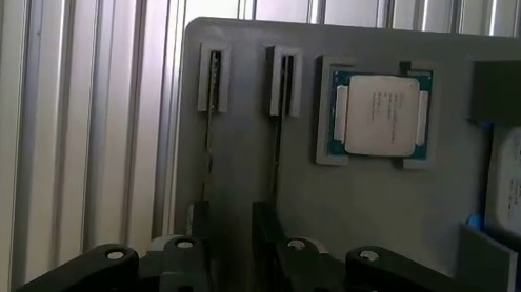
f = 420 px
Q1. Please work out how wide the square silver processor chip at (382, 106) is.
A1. 38 millimeters

